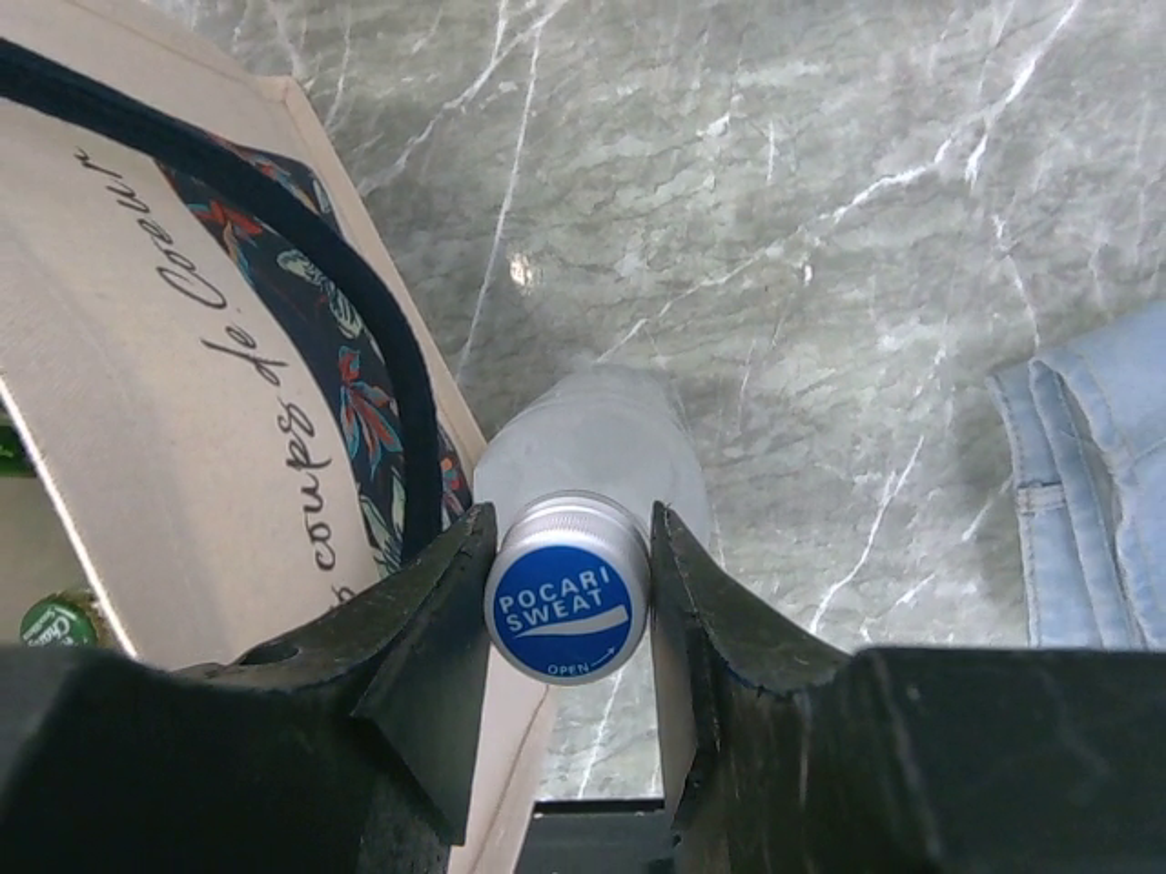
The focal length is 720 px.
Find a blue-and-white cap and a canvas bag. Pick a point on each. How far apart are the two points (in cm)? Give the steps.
Blue-and-white cap: pixel (569, 574), depth: about 12.6 cm
Canvas bag: pixel (195, 396), depth: about 16.2 cm
Difference across the image: about 9.2 cm
Depth difference = 16.2 - 12.6 = 3.6 cm
Distance = sqrt(difference across the image^2 + depth difference^2) = sqrt(9.2^2 + 3.6^2) = 9.9 cm
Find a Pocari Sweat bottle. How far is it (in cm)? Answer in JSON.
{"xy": [572, 474], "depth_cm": 16.4}
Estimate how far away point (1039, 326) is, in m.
0.34
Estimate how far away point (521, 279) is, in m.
0.37
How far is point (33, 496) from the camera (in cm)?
30.5
